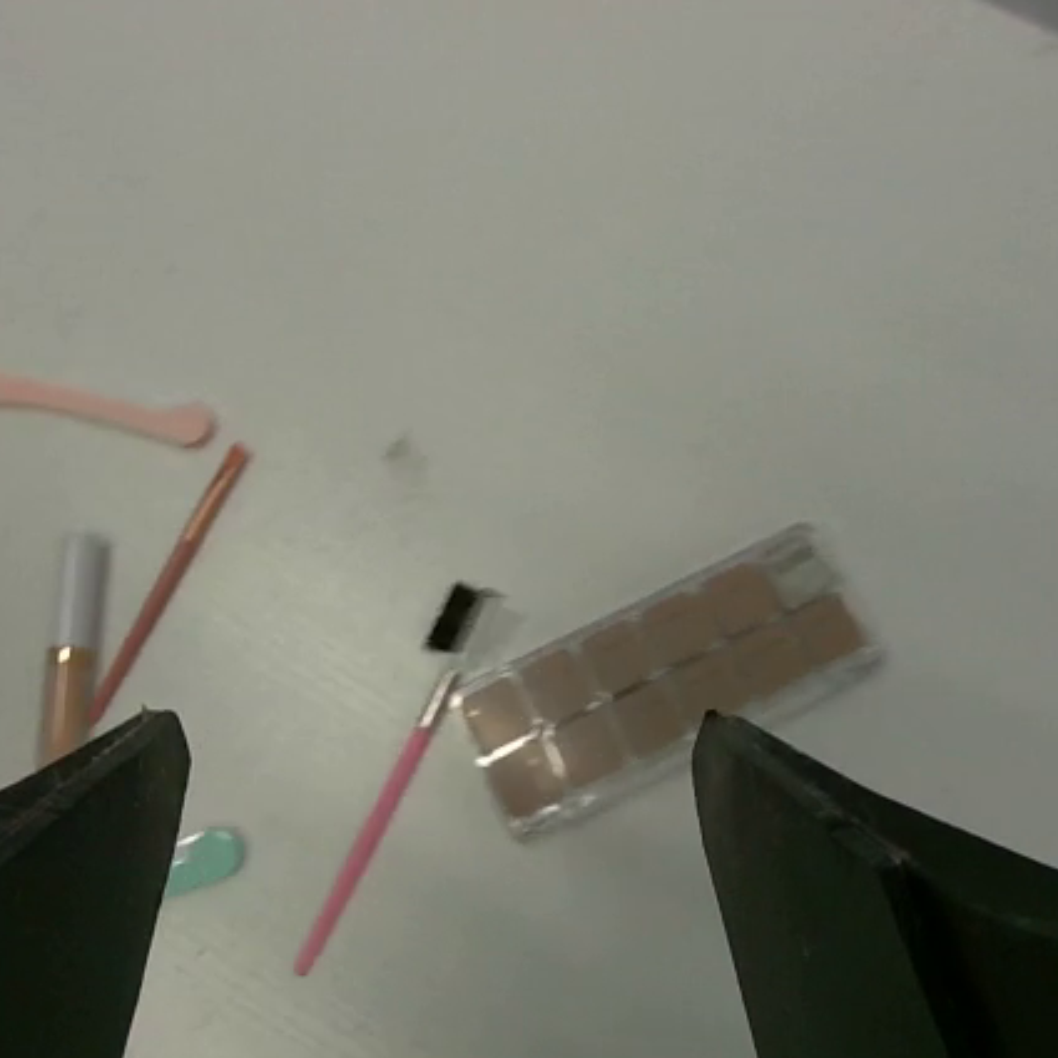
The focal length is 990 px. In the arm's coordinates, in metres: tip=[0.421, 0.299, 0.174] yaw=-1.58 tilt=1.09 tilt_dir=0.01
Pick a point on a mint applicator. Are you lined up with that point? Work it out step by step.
Mint applicator: pixel (207, 860)
Where the gripper would land if it went straight down: (463, 780)
Gap right in the picture ≈ -0.080 m
Gap up in the picture ≈ -0.024 m
Picture right, in the arm's axes = (cos(yaw), sin(yaw)) = (cos(-1.58), sin(-1.58)) = (-0.009, -1.000)
Picture up, in the arm's axes = (-sin(yaw), cos(yaw)) = (1.000, -0.009)
Move = gap right × picture right + gap up × picture up = -0.080 × (-0.009, -1.000) + (-0.024) × (1.000, -0.009) = (-0.023, 0.080) m
Goal = tip + move = (0.421, 0.299) + (-0.023, 0.080) = (0.398, 0.379) m
Length of the move = √((-0.023)² + 0.080²) = 0.083 m
Lined up (within 0.02 m)? 0.083 ≥ 0.02, so no
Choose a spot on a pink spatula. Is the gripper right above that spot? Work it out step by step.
Pink spatula: pixel (73, 407)
Where the gripper would land if it went straight down: (463, 780)
Gap right in the picture ≈ -0.133 m
Gap up in the picture ≈ 0.127 m
Picture right, in the arm's axes = (cos(yaw), sin(yaw)) = (cos(-1.58), sin(-1.58)) = (-0.009, -1.000)
Picture up, in the arm's axes = (-sin(yaw), cos(yaw)) = (1.000, -0.009)
Move = gap right × picture right + gap up × picture up = -0.133 × (-0.009, -1.000) + 0.127 × (1.000, -0.009) = (0.128, 0.132) m
Goal = tip + move = (0.421, 0.299) + (0.128, 0.132) = (0.549, 0.431) m
Length of the move = √(0.128² + 0.132²) = 0.184 m
Lined up (within 0.02 m)? 0.184 ≥ 0.02, so no
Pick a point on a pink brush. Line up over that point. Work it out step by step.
Pink brush: pixel (374, 825)
Where the gripper would land if it went straight down: (463, 780)
Gap right in the picture ≈ -0.028 m
Gap up in the picture ≈ -0.013 m
Picture right, in the arm's axes = (cos(yaw), sin(yaw)) = (cos(-1.58), sin(-1.58)) = (-0.009, -1.000)
Picture up, in the arm's axes = (-sin(yaw), cos(yaw)) = (1.000, -0.009)
Move = gap right × picture right + gap up × picture up = -0.028 × (-0.009, -1.000) + (-0.013) × (1.000, -0.009) = (-0.013, 0.028) m
Goal = tip + move = (0.421, 0.299) + (-0.013, 0.028) = (0.408, 0.327) m
Length of the move = √((-0.013)² + 0.028²) = 0.031 m
Lined up already (within 0.02 m)? 0.031 ≥ 0.02, so no
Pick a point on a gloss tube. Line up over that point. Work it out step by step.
Gloss tube: pixel (73, 653)
Where the gripper would land if it went straight down: (463, 780)
Gap right in the picture ≈ -0.124 m
Gap up in the picture ≈ 0.040 m
Picture right, in the arm's axes = (cos(yaw), sin(yaw)) = (cos(-1.58), sin(-1.58)) = (-0.009, -1.000)
Picture up, in the arm's axes = (-sin(yaw), cos(yaw)) = (1.000, -0.009)
Move = gap right × picture right + gap up × picture up = -0.124 × (-0.009, -1.000) + 0.040 × (1.000, -0.009) = (0.041, 0.124) m
Goal = tip + move = (0.421, 0.299) + (0.041, 0.124) = (0.462, 0.423) m
Length of the move = √(0.041² + 0.124²) = 0.131 m
Lined up already (within 0.02 m)? 0.131 ≥ 0.02, so no
